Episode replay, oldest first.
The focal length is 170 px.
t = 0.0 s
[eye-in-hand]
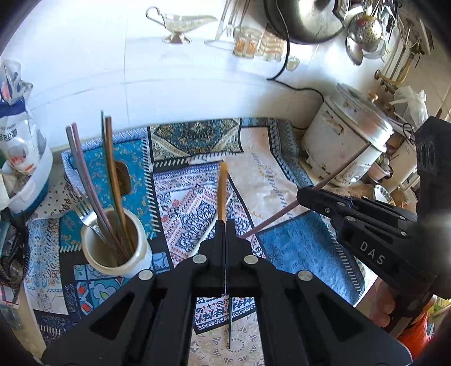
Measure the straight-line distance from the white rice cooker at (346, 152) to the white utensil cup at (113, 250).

~54.7 cm

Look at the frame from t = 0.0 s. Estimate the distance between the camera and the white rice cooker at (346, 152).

37.3 cm, roughly.

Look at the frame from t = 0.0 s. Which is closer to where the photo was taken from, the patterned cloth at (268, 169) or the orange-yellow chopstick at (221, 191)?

The closer one is the orange-yellow chopstick.

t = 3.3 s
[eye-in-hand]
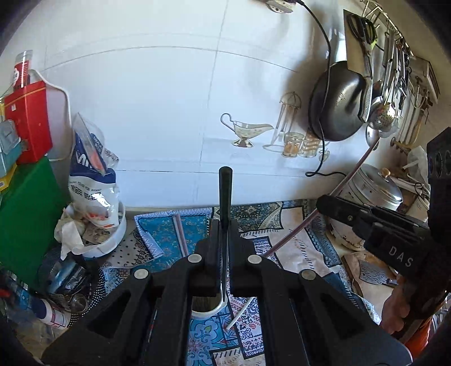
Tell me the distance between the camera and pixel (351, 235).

It's 46.5 cm away.

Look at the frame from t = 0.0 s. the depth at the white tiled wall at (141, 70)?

I'd say 25.5 cm.

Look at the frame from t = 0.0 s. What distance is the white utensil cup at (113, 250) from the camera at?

19.9 cm, roughly.

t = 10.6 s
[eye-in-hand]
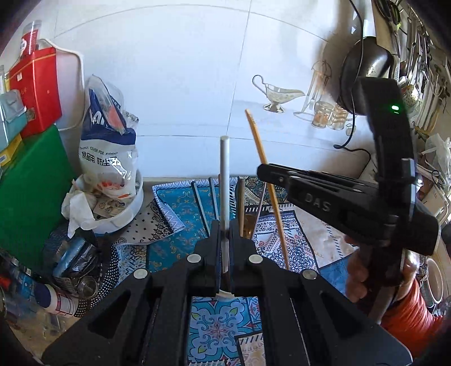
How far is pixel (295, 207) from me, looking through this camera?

That's 49.4 cm.

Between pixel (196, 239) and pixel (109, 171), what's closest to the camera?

Pixel (109, 171) is in front.

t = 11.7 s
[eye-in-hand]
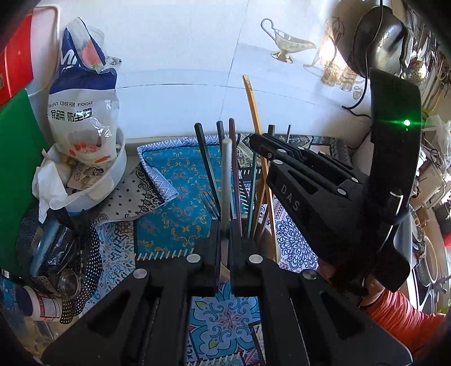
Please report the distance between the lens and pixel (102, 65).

It's roughly 12.7 cm from the lens.

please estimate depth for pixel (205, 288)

6.5 cm, roughly.

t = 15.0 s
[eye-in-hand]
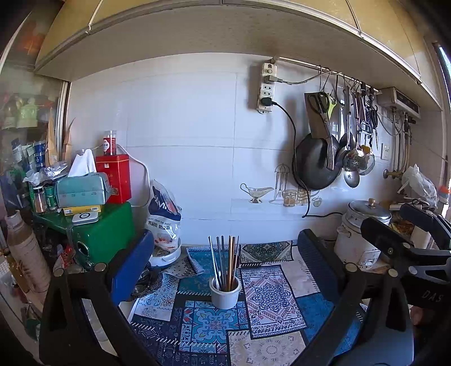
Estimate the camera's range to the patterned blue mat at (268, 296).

The camera is 48.2 cm from the patterned blue mat at (268, 296).

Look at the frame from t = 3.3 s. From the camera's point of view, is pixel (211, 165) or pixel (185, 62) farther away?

Pixel (211, 165).

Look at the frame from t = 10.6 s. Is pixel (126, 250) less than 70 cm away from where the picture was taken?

yep

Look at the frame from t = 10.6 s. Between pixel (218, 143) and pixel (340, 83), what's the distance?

It's about 33.4 cm.

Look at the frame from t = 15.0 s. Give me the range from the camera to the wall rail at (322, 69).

About 49.1 cm.

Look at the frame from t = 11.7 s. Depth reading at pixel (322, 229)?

7.7 cm.

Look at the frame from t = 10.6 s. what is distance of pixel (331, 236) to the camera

43.1 cm.

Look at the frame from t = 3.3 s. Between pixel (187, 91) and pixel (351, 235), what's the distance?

They're about 65.4 cm apart.

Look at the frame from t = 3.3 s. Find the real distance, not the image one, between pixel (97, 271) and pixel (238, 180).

That's roughly 43.1 cm.

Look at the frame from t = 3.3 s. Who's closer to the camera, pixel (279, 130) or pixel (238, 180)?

It looks like pixel (279, 130) is nearer.

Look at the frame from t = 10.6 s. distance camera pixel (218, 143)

Close to 40.4 cm.

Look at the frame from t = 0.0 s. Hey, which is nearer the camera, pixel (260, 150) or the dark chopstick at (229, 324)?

The dark chopstick at (229, 324) is closer.

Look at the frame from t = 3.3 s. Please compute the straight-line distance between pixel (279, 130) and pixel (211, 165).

It comes to 19.3 cm.

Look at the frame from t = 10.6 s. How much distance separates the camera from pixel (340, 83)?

About 28.6 cm from the camera.

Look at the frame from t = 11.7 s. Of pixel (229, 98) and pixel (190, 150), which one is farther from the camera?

The more distant is pixel (190, 150).

